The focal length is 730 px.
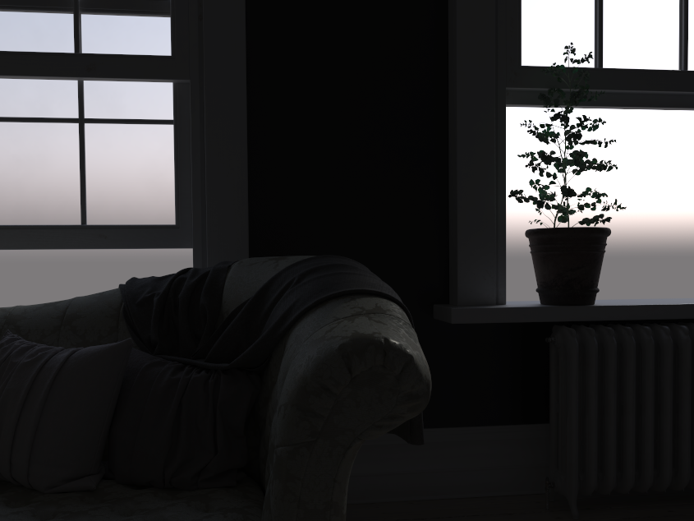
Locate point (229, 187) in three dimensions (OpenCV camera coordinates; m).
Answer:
(-0.51, -0.31, 3.14)

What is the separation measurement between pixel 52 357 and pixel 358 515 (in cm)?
156

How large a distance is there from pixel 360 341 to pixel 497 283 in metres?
1.82

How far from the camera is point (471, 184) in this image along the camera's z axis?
3297 millimetres

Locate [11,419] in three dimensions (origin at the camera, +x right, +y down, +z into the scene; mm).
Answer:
(-992, 471, 2132)

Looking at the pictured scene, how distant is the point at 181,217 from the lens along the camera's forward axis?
10.5ft

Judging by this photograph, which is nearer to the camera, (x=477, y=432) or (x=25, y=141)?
(x=25, y=141)

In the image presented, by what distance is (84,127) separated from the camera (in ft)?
10.4

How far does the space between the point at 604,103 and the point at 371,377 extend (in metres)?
2.37

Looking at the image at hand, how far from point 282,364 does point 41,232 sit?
1637 mm

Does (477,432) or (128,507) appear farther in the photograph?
(477,432)

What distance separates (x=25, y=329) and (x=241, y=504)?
110cm

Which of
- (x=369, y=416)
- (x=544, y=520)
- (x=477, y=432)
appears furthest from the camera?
(x=477, y=432)

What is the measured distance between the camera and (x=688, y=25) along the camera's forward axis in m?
3.51

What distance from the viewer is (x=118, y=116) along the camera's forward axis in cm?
319

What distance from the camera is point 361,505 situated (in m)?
3.29

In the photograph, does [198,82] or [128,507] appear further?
[198,82]

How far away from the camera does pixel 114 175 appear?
3.18m

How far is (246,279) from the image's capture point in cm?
244

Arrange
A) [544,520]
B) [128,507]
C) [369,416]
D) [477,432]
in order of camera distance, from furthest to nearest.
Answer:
[477,432]
[544,520]
[128,507]
[369,416]

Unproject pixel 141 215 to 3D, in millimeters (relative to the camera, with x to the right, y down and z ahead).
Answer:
(-900, -195, 3198)

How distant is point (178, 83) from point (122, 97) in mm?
249

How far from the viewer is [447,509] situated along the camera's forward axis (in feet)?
10.6
